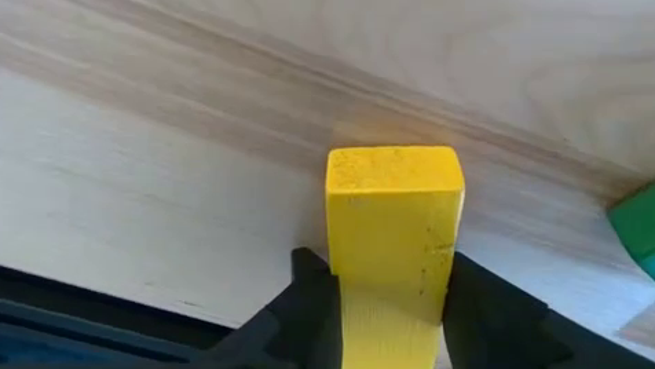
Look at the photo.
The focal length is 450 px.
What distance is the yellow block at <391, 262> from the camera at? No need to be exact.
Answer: 9 centimeters
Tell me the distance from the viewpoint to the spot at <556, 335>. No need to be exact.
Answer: 6 centimeters
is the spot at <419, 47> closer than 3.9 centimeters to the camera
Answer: no
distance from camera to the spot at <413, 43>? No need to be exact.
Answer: 8 centimeters
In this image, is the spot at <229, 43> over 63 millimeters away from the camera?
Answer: yes
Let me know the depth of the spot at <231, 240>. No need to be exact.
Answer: 12 centimeters
